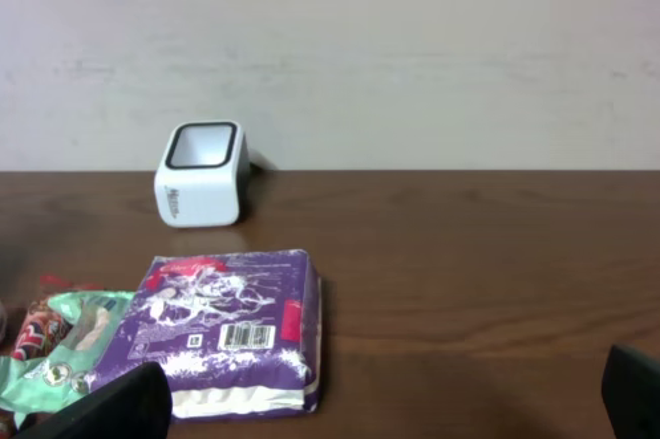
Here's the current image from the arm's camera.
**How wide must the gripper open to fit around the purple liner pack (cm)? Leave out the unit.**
12.6

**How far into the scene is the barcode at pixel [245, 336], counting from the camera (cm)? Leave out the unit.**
25.5

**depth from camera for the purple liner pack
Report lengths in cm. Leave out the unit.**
26.4

